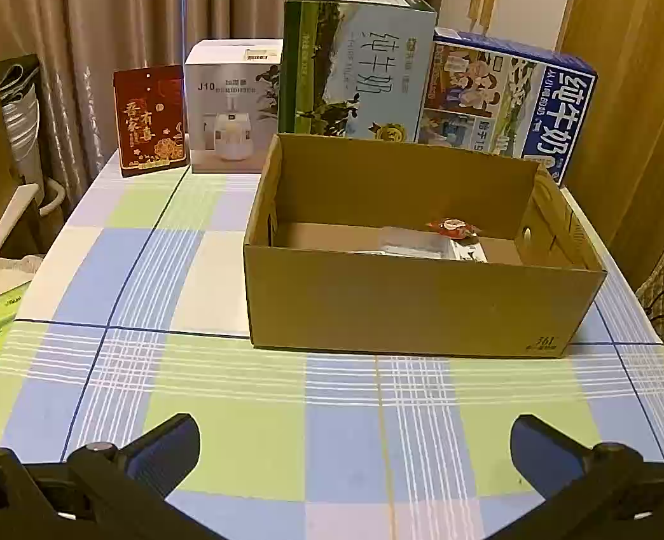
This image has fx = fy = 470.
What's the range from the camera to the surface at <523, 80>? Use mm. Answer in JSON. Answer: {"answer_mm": 638}
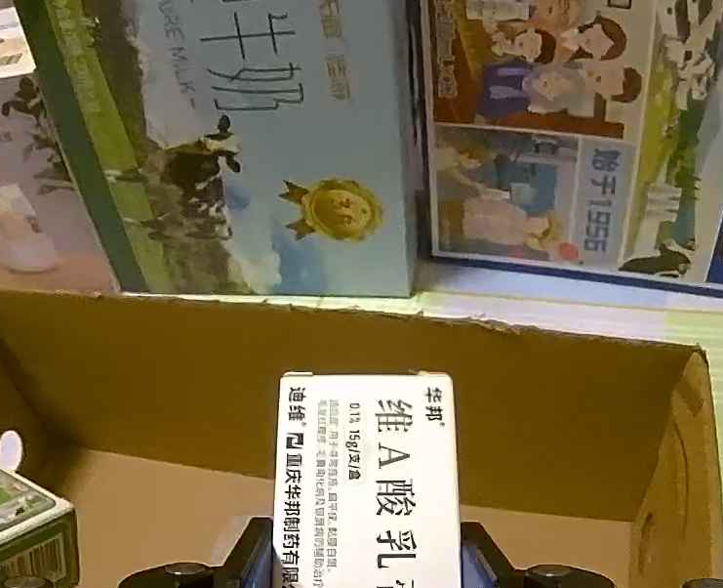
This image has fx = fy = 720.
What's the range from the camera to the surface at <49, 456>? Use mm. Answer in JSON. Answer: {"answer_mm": 386}
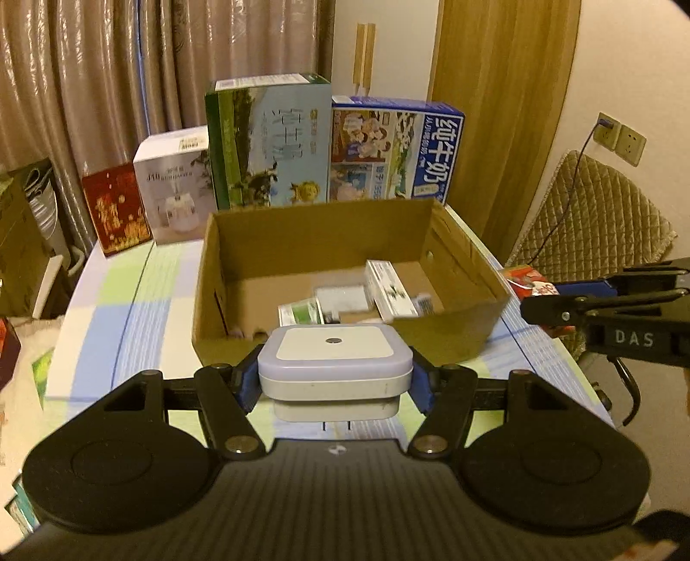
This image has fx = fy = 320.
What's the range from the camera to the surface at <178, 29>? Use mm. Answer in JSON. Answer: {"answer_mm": 887}
